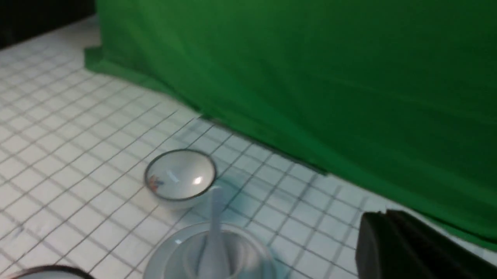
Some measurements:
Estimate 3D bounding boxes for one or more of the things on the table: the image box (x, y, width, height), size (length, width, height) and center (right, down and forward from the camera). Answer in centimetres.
white bowl: [144, 149, 72, 61]; [11.2, 10.4, 5.4]; [-11.1, 7.4, 57.1] cm

